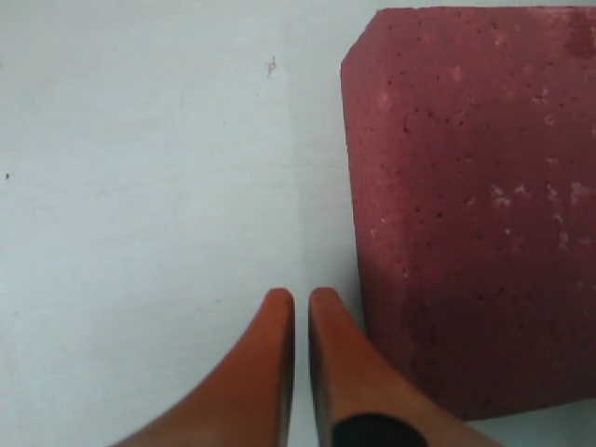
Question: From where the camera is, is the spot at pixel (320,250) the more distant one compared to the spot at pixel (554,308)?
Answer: Yes

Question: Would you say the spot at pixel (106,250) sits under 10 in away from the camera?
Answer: Yes

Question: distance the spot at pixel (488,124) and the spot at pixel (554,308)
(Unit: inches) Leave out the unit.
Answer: 2.2

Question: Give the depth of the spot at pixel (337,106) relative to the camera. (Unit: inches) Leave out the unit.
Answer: 7.0

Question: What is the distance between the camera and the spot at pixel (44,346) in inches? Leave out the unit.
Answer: 6.0

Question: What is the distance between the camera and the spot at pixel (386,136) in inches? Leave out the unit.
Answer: 5.0

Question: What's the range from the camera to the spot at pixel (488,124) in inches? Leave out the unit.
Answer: 5.2

